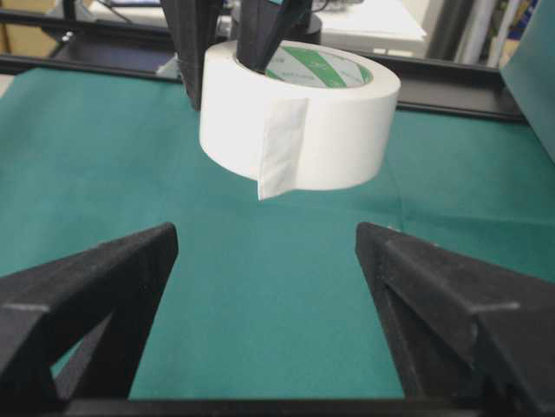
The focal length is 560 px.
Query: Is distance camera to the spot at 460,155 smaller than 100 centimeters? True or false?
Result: true
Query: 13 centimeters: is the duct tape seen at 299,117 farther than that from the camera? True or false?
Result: true
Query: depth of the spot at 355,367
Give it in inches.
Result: about 16.4 inches
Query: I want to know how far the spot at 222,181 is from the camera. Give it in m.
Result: about 0.588 meters
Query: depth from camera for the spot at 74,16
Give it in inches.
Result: about 35.0 inches
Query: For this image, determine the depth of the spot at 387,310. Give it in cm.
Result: about 13.3 centimeters
